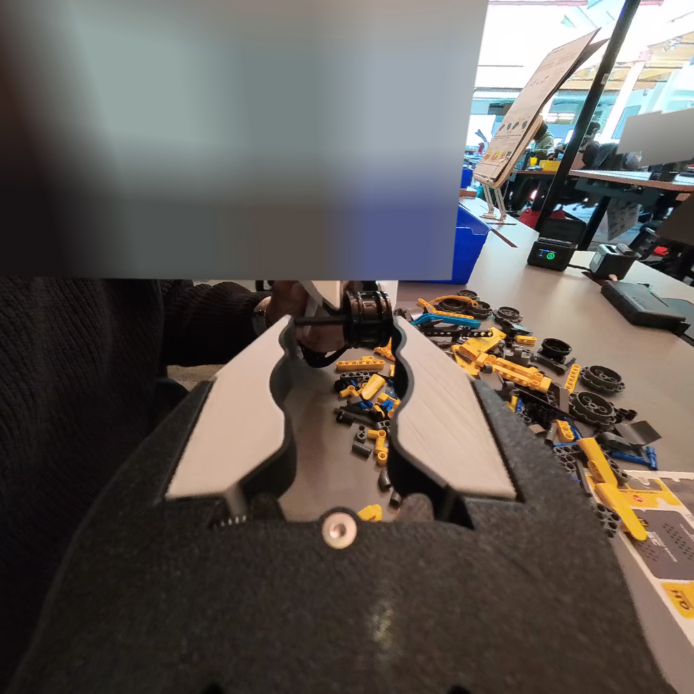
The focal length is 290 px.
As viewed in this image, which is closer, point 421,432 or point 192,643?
point 192,643

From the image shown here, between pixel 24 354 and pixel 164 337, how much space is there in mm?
208

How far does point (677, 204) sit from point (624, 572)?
2514 millimetres

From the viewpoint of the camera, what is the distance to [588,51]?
0.887 m

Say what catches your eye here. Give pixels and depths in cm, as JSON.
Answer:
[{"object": "thin black axle", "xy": [319, 321], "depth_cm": 14.9}, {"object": "hub", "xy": [368, 319], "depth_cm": 14.4}]

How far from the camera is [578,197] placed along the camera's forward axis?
12.204ft

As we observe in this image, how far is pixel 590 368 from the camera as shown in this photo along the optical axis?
32.5 centimetres

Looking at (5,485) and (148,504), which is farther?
(5,485)

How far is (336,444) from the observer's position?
252 millimetres

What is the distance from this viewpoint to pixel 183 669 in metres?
0.038

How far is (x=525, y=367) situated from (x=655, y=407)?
12.4 cm

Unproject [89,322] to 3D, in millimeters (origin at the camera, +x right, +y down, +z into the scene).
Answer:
(-181, -17, 205)

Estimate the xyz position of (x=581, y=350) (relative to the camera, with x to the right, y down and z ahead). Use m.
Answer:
(0.305, 0.004, 0.379)

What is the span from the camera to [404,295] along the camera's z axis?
500mm

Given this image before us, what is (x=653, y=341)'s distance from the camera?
0.399 m

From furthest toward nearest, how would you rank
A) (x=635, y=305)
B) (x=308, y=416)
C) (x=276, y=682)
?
(x=635, y=305), (x=308, y=416), (x=276, y=682)

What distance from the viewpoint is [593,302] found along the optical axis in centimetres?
49.3

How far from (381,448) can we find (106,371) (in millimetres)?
226
